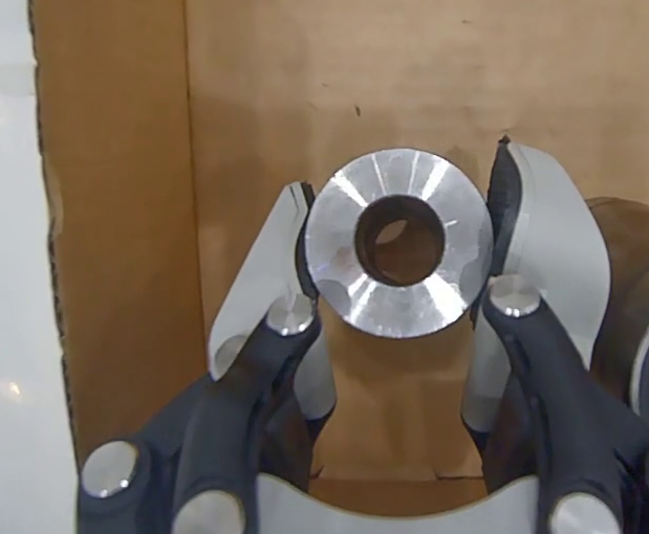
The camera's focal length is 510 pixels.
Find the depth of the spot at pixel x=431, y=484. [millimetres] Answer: About 176 millimetres
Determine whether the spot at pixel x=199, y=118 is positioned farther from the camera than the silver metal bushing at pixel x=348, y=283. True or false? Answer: True
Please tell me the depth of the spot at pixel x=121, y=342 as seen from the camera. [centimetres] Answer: About 12.5 centimetres
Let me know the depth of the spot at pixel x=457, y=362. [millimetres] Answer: About 164 millimetres
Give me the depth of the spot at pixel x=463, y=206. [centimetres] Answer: About 10.2 centimetres
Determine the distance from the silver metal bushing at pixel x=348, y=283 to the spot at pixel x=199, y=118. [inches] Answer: About 3.1 inches
